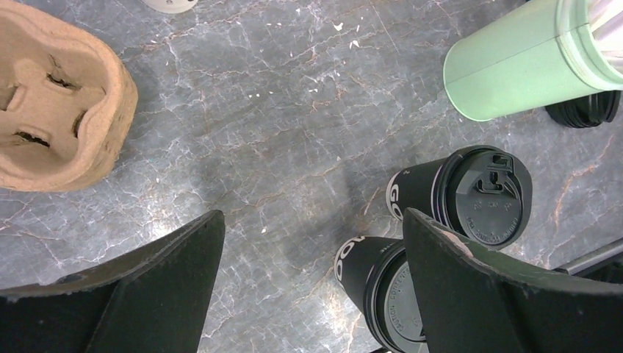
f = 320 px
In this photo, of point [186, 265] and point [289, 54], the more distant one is point [289, 54].
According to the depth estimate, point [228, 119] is 30.4 centimeters from the camera.
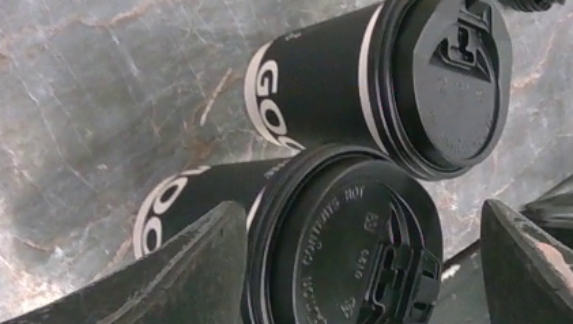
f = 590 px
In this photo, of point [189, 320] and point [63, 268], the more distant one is point [63, 268].
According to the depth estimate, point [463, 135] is 24.9 centimeters from the camera.
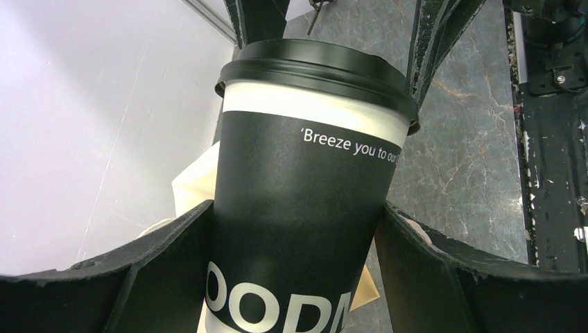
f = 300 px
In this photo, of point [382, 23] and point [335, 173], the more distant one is point [382, 23].
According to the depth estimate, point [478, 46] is 50.0 centimeters from the camera.
